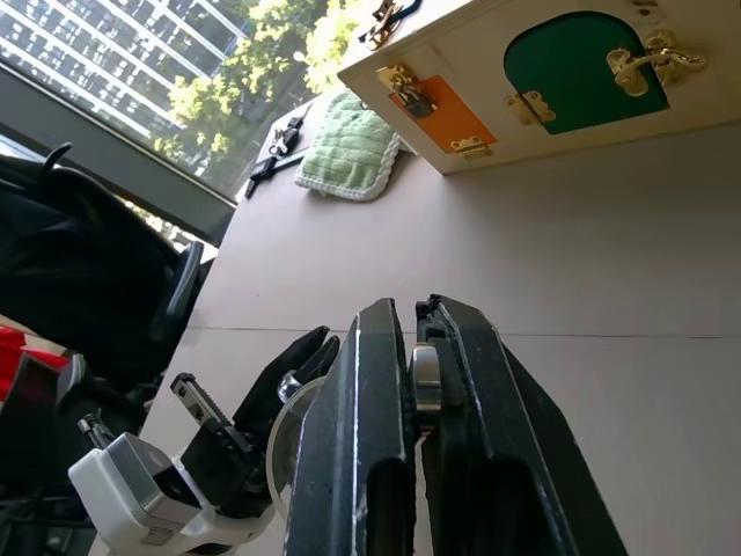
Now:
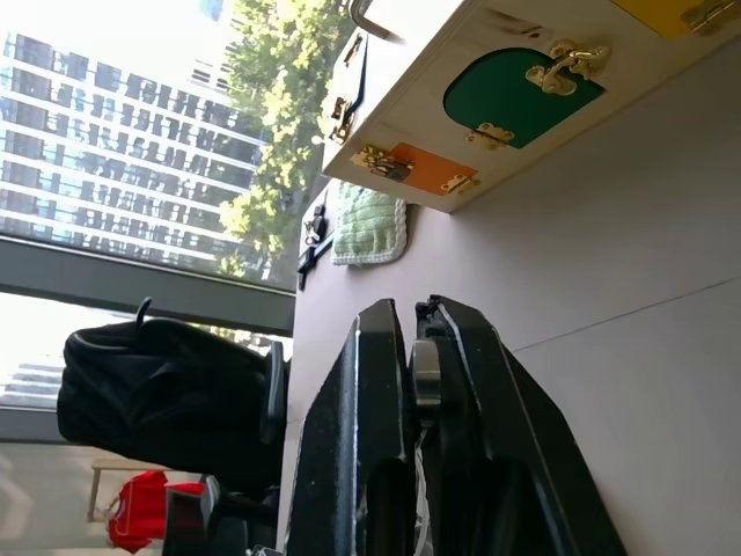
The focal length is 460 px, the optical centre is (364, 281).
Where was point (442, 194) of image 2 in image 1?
[448, 151]
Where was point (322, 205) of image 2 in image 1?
[300, 118]
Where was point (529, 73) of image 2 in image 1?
[612, 54]
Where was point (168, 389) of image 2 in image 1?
[60, 251]
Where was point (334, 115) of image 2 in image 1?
[376, 14]
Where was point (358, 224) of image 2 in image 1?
[339, 150]
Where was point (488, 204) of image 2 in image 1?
[489, 178]
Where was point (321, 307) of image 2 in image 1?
[263, 222]
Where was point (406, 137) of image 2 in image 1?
[447, 71]
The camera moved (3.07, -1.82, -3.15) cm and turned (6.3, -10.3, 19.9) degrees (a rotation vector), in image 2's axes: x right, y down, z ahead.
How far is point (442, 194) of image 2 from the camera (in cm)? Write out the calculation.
In image 1: (448, 151)
Lens distortion: small
Corrected for the turn = (448, 151) rotated by (-6.3, 10.3, -19.9) degrees = (490, 164)
Parallax in x = 490 - 442 = 48 px
Pixels from centre = 490 - 364 = 126 px
Depth = (focal length · move right - pixels from centre · move ahead) / parallax = (460 · 3.07 - 126 · (-3.15)) / 48 = (1412.2 - (-396.9)) / 48 = 1809.1 / 48 = 37.7 cm
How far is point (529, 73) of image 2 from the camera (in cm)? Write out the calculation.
In image 1: (612, 54)
Lens distortion: small
Corrected for the turn = (612, 54) rotated by (-6.3, 10.3, -19.9) degrees = (618, 7)
Parallax in x = 618 - 529 = 89 px
Pixels from centre = 618 - 364 = 254 px
Depth = (focal length · move right - pixels from centre · move ahead) / parallax = (460 · 3.07 - 254 · (-3.15)) / 89 = (1412.2 - (-800.1)) / 89 = 2212.3 / 89 = 24.9 cm
